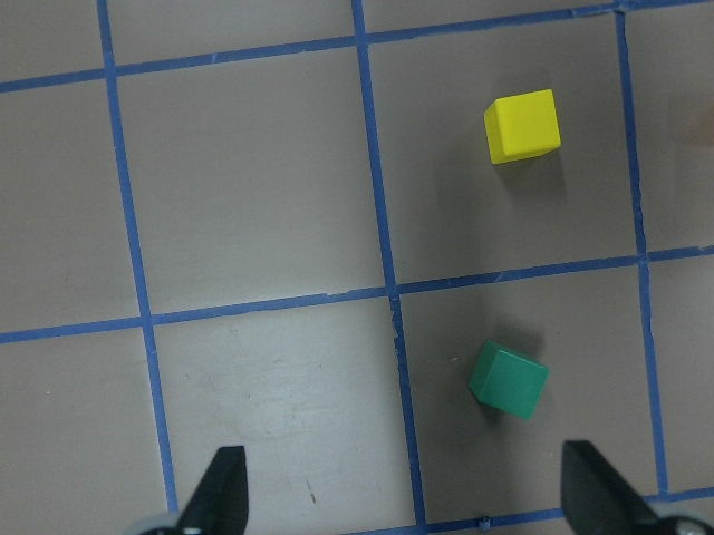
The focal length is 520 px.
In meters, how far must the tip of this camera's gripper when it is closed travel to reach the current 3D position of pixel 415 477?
0.381

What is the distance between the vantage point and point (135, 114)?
49.3cm

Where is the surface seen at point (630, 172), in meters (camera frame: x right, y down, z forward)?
(0.259, -0.093, 0.494)

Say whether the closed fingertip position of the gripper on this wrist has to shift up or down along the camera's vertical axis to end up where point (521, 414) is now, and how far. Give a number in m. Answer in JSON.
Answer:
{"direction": "down", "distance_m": 0.069}

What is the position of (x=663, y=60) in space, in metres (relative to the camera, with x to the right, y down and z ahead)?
(0.288, -0.199, 0.489)

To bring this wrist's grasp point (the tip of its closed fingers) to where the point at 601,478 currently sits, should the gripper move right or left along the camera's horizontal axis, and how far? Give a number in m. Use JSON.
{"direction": "right", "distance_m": 0.045}

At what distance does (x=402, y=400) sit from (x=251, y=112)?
314mm

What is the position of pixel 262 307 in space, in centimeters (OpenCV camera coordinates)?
(-9.4, 3.6, 50.1)

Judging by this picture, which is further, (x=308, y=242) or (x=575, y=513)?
(x=308, y=242)

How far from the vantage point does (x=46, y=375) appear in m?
0.505

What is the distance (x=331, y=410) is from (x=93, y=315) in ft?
0.819

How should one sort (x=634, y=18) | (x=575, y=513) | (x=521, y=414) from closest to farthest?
(x=575, y=513) < (x=521, y=414) < (x=634, y=18)

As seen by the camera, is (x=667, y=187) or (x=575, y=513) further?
(x=667, y=187)

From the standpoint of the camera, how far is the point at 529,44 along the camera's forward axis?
488mm

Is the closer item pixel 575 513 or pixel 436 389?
pixel 575 513

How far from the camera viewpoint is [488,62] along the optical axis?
489mm

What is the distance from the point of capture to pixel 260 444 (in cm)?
50.8

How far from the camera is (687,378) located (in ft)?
1.653

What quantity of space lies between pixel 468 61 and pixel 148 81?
0.994ft

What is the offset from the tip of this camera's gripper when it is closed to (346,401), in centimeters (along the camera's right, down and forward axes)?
(-2.6, 7.2, 34.5)

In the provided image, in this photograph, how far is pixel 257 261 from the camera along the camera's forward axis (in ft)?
1.638

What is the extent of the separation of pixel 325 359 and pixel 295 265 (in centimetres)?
9.6

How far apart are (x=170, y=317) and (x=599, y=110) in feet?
1.499

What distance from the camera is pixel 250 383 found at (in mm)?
505

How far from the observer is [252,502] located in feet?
1.676

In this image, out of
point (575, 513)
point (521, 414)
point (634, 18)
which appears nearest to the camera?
point (575, 513)

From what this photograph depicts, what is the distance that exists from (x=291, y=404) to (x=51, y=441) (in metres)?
0.240
